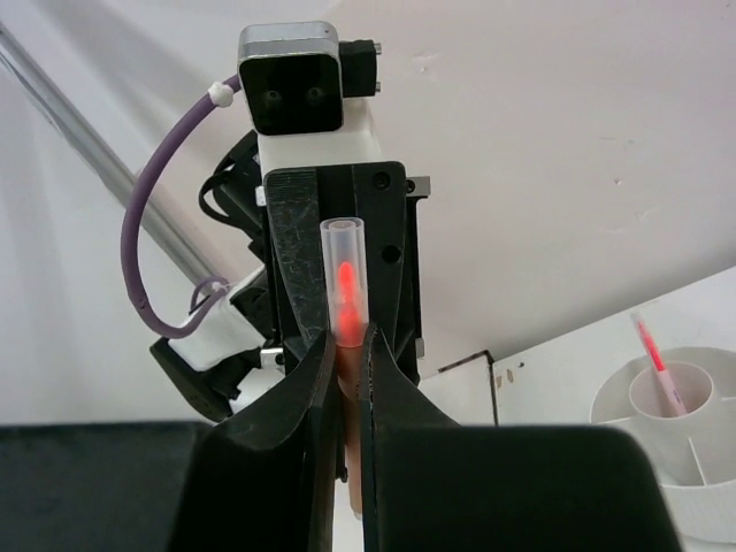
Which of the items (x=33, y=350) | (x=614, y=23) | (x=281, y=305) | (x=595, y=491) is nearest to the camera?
(x=595, y=491)

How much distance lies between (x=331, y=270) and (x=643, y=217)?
1.985 feet

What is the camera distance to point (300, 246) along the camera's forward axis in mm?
183

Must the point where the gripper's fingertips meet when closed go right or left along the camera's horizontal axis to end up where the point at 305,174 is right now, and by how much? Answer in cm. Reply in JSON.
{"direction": "left", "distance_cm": 2.2}

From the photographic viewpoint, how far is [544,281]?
26.19 inches

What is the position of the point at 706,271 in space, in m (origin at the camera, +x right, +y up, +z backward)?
(0.461, 0.010, -0.615)

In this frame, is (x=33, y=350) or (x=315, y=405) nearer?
(x=315, y=405)

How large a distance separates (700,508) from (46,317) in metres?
1.028

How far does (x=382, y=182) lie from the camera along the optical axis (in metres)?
0.190

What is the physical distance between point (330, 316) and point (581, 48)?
54.2 cm

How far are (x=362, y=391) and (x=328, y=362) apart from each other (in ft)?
0.061

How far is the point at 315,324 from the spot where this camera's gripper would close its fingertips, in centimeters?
2.9

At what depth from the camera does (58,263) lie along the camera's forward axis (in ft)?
2.624

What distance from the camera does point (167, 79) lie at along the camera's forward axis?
630 millimetres

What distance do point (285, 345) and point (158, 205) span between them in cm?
56.7

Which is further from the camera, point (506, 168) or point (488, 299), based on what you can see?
point (488, 299)

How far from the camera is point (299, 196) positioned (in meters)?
0.187

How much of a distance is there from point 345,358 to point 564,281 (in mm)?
619

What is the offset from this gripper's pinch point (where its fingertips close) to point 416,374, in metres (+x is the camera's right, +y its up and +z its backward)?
(0.027, -0.025, -0.060)

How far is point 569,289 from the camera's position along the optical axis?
2.178 ft

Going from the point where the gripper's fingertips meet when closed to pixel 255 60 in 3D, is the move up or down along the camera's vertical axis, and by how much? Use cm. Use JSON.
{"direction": "up", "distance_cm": 10.5}

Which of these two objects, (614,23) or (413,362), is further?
(614,23)

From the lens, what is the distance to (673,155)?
21.95 inches

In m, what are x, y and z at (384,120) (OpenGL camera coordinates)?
(0.019, 0.208, -0.594)

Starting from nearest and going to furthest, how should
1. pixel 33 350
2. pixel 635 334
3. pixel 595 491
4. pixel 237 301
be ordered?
pixel 595 491 → pixel 237 301 → pixel 635 334 → pixel 33 350

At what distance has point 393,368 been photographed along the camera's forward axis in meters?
0.106

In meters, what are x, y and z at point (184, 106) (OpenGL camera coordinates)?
(-0.265, 0.247, -0.644)
